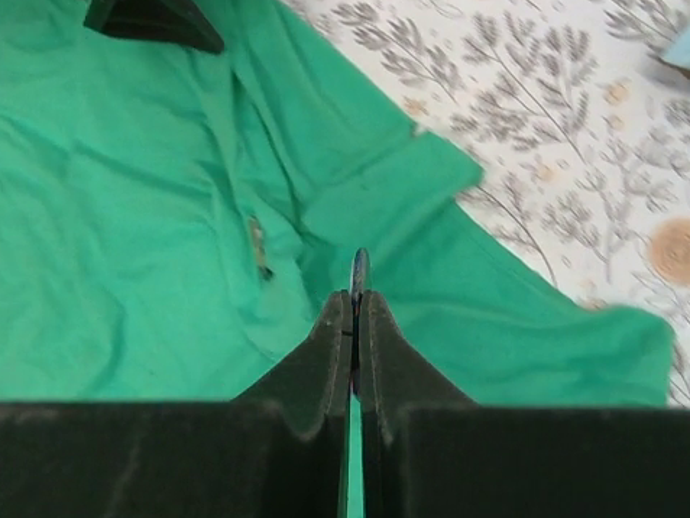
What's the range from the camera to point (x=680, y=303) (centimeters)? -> 34.1 cm
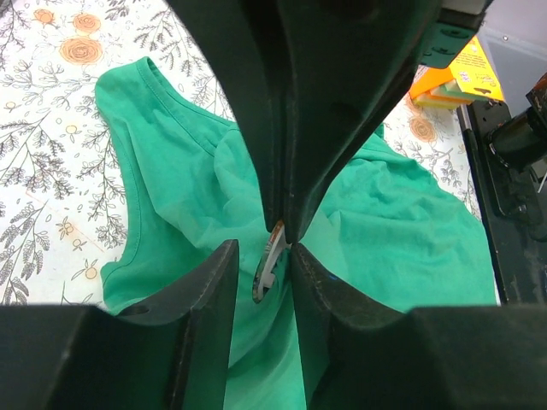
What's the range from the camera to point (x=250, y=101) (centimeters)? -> 8.6 cm
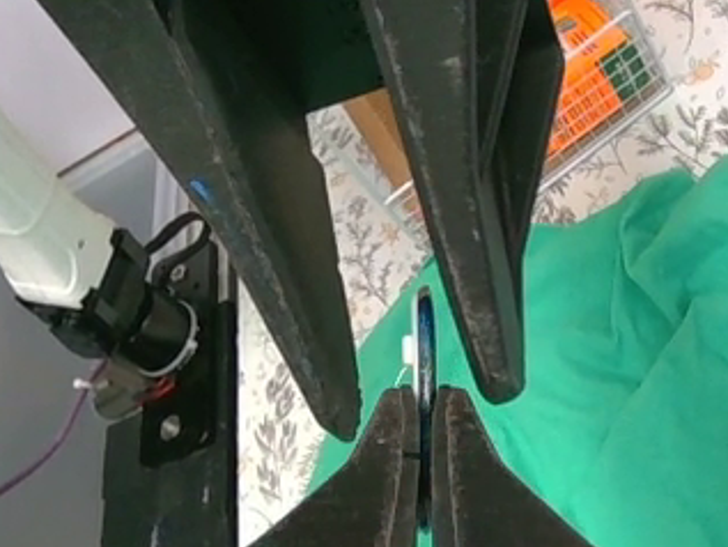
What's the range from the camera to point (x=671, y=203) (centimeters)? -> 53.3 cm
